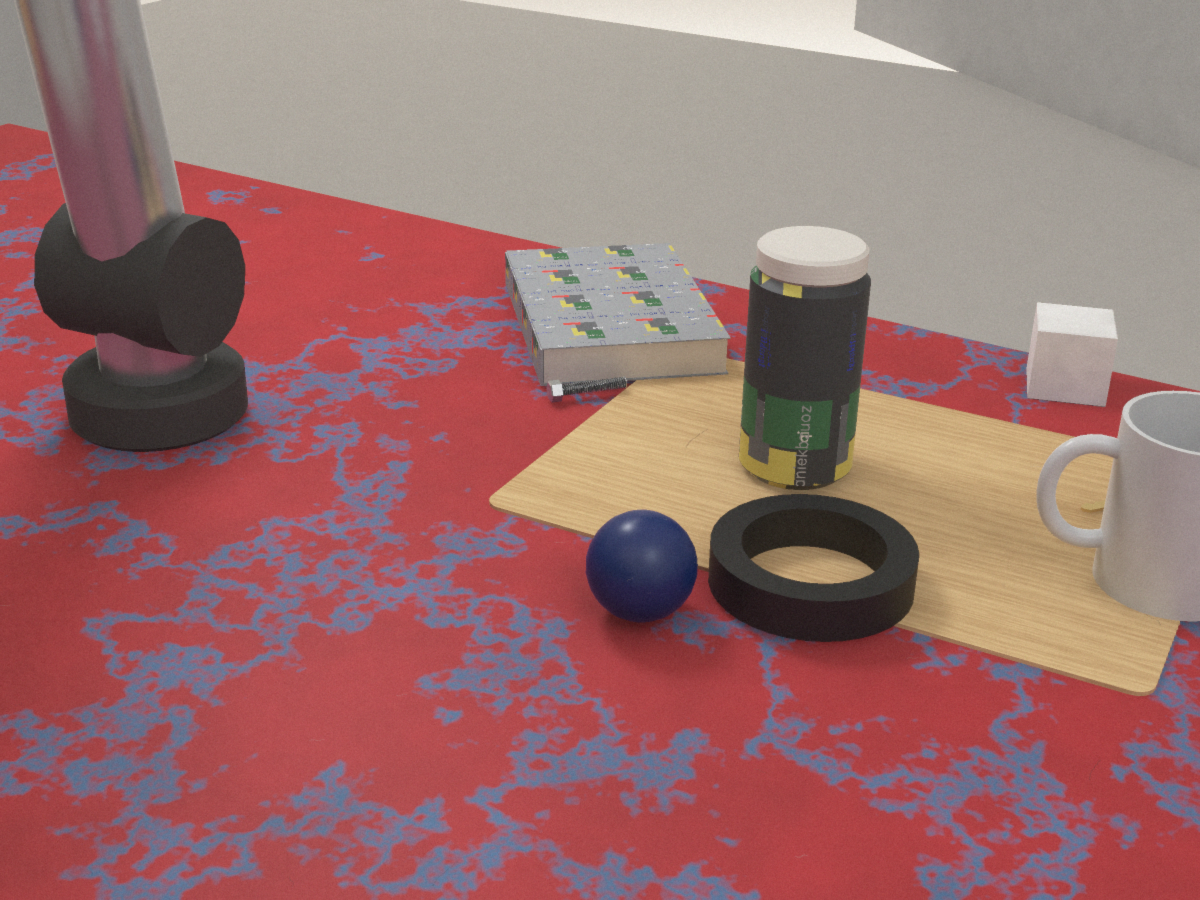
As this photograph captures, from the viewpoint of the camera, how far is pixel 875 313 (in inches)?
133.16

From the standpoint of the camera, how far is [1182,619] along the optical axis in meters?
0.785

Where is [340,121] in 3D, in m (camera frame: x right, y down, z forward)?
(-0.793, -1.004, 4.689)

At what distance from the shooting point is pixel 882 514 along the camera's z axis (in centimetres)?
83.0

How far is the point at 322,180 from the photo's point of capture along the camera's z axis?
13.669ft

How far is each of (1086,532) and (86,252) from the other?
0.589 m

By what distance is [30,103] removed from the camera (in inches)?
105.36

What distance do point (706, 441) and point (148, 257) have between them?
35.1cm

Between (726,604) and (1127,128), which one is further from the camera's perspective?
(1127,128)

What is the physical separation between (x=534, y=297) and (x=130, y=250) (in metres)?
0.301

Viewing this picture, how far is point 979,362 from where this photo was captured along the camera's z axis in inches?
42.40

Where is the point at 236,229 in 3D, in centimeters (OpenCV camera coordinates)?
(-30.8, -18.7, 129.9)

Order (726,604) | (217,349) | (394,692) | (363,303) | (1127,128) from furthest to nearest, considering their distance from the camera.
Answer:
(1127,128) > (363,303) > (217,349) > (726,604) > (394,692)

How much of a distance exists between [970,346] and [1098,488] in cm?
21.7

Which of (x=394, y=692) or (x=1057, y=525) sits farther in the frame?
(x=1057, y=525)

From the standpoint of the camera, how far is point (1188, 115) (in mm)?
4395

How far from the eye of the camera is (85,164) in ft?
2.837
